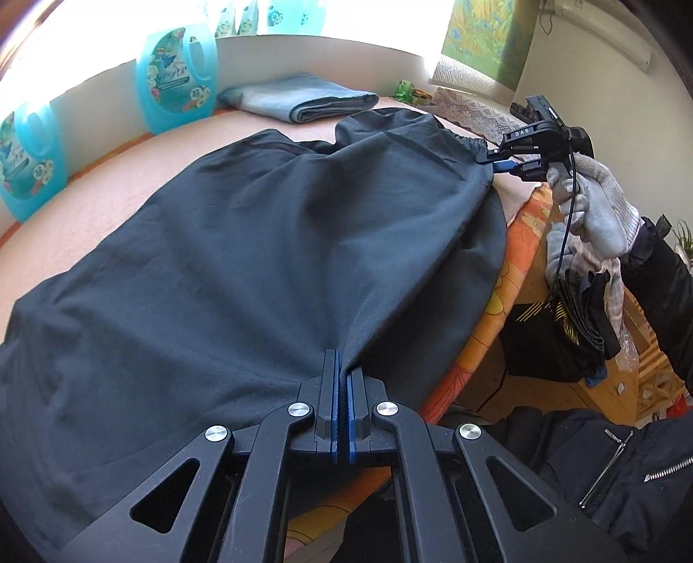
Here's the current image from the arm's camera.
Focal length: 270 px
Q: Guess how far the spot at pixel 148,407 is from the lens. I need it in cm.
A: 10 cm.
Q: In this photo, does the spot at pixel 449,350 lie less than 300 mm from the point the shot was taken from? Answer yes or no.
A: Yes.
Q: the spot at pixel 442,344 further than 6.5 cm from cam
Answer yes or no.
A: Yes.
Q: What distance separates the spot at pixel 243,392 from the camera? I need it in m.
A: 0.11 m.
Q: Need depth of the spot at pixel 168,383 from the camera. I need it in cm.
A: 11 cm.
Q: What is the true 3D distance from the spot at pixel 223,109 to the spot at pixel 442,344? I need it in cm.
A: 60 cm.
